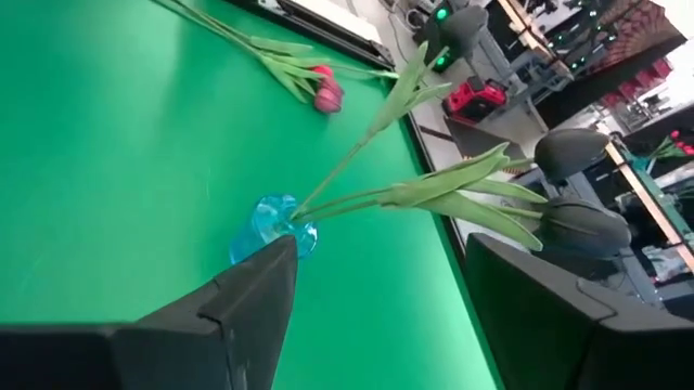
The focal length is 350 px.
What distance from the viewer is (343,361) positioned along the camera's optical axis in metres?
0.39

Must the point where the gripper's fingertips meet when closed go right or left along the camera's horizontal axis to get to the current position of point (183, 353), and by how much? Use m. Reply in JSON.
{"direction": "left", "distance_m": 0.032}

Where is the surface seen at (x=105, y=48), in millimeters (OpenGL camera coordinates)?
(-278, 167, -402)

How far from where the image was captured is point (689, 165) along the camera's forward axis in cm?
244.1

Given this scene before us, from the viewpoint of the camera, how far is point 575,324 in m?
0.06

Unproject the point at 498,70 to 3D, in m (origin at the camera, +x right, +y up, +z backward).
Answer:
(1.434, 1.144, -3.283)

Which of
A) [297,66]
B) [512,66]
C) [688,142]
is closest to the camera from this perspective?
[297,66]

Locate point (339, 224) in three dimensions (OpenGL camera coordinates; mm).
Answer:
(-8, -45, -488)

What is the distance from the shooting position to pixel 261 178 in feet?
1.46

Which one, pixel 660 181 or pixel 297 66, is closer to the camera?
pixel 297 66

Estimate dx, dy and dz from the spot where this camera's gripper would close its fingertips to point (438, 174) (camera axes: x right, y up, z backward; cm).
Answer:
(5.5, 3.1, -13.9)

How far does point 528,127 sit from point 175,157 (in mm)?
4861

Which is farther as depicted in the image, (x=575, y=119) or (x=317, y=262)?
(x=575, y=119)

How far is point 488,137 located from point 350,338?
344.3 cm

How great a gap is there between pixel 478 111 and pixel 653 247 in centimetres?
166.2

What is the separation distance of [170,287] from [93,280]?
59 millimetres

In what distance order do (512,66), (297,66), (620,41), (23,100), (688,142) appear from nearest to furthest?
(23,100) < (297,66) < (688,142) < (512,66) < (620,41)

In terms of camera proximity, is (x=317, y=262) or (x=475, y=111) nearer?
(x=317, y=262)

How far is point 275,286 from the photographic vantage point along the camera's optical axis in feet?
0.28

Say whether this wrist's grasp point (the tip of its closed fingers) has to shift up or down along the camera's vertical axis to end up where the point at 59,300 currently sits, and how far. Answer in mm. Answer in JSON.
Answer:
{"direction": "down", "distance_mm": 65}

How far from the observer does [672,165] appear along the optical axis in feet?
8.19

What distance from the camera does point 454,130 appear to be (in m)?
3.05

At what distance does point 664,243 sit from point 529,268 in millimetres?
3176

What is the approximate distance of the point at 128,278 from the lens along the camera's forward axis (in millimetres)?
301

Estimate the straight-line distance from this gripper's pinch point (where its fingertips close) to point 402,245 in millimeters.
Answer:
449

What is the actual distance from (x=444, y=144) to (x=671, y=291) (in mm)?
1899

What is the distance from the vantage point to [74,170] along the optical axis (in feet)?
1.04
